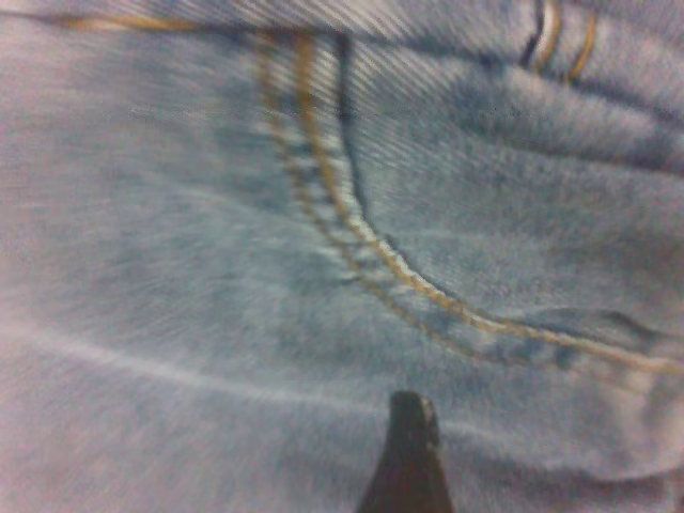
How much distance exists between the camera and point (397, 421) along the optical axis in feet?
0.37

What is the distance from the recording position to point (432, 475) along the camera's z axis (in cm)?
9.5

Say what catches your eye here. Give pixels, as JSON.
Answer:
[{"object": "pants", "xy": [214, 267]}]

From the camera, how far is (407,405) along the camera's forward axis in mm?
119

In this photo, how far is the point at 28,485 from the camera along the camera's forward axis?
242 mm
